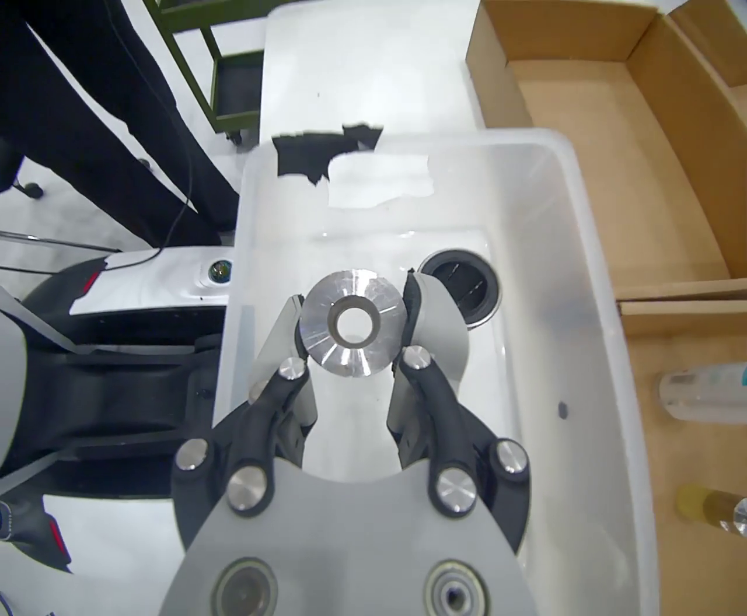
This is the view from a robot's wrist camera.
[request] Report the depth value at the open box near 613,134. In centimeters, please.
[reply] 26.8 centimeters or so.
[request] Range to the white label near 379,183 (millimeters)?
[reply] About 197 millimeters from the camera.
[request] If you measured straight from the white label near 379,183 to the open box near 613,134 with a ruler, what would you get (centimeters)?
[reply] Around 27.6 centimeters, point to point.
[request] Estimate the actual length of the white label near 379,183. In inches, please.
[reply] Roughly 2.8 inches.
